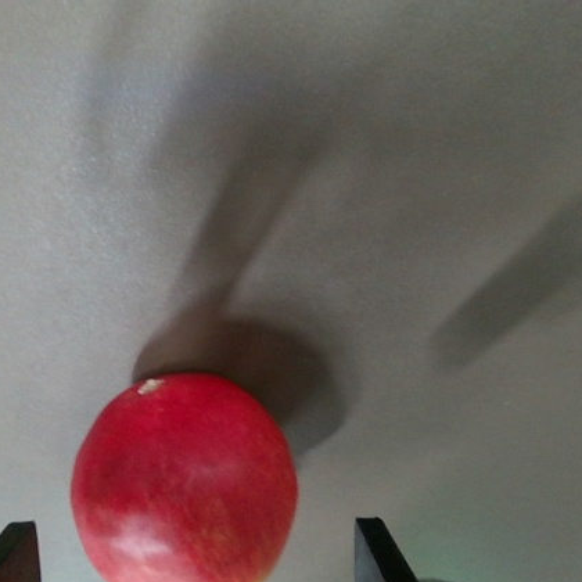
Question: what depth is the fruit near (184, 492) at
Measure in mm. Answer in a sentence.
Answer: It's about 148 millimeters away.

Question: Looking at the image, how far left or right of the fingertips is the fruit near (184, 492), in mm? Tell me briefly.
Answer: 3 millimeters to the left, roughly.

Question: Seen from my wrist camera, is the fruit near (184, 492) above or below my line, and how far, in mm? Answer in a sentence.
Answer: The fruit near (184, 492) is 18 millimeters up.

